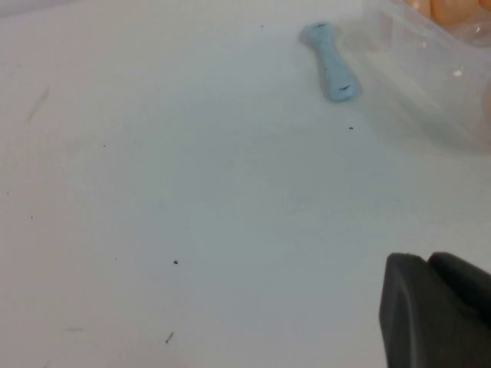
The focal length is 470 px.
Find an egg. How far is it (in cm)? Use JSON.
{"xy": [447, 11], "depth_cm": 38.8}
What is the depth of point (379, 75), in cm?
39.2
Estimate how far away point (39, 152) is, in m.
0.401
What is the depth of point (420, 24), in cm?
34.3
